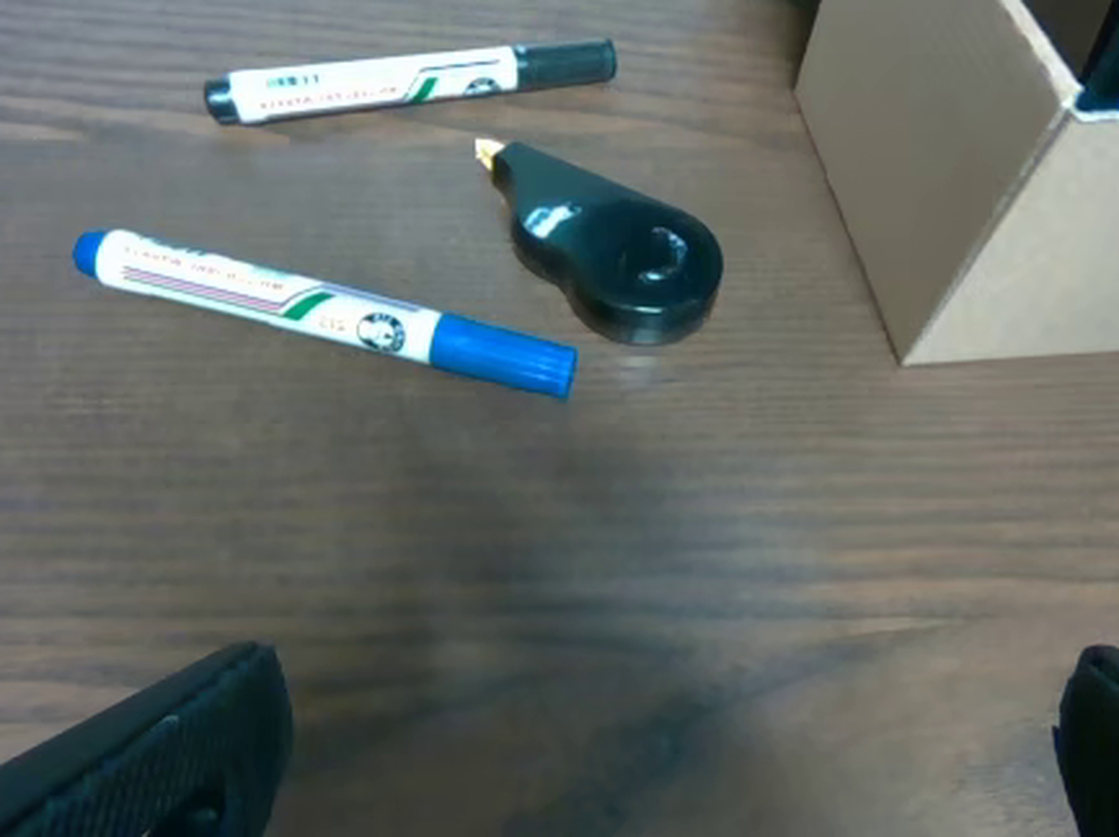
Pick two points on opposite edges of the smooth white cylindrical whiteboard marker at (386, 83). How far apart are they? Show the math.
True span ≈ 14.0 cm
Edge pixels: (205, 101), (616, 62)
Span in pixels = √((616 − 205)² + (101 − 62)²) = 413 px
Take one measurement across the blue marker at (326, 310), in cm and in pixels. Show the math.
True span ≈ 13.9 cm
Edge pixels: (75, 247), (571, 372)
Span in pixels = √((571 − 75)² + (372 − 247)²) = 512 px
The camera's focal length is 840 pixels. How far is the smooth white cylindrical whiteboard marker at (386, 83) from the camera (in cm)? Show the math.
Distance = focal length × true span / span in pixels = 840 × 14.0 / 413 = 28.5 cm
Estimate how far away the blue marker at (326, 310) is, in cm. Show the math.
Distance = focal length × true span / span in pixels = 840 × 13.9 / 512 = 22.8 cm
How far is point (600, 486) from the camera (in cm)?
22.5
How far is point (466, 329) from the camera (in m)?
0.229
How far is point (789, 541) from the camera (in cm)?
22.5
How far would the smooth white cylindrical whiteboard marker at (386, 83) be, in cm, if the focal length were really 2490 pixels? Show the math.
Distance = focal length × true span / span in pixels = 2490 × 14.0 / 413 = 84.4 cm
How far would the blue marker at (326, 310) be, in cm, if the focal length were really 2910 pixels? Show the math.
Distance = focal length × true span / span in pixels = 2910 × 13.9 / 512 = 79.0 cm
